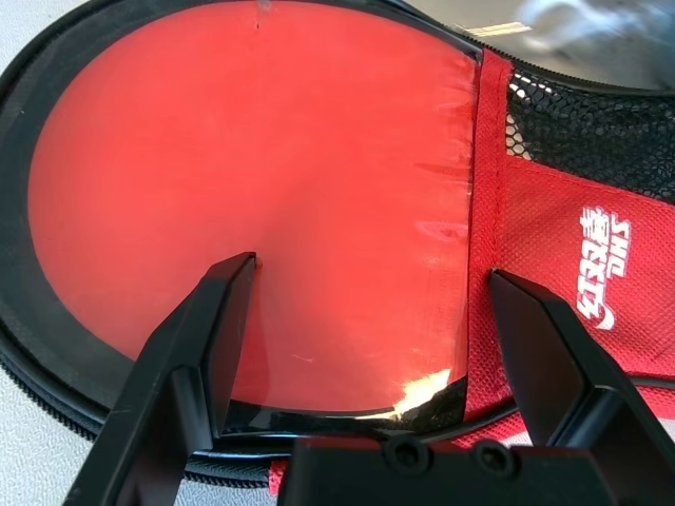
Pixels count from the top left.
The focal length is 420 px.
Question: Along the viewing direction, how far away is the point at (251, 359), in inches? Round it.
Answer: 5

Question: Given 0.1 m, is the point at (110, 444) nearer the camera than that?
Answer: yep

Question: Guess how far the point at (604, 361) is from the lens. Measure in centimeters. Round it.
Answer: 8

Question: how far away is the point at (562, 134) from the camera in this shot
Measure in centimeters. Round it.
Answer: 17

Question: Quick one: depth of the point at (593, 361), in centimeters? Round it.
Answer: 8

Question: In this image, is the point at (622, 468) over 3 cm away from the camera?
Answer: yep

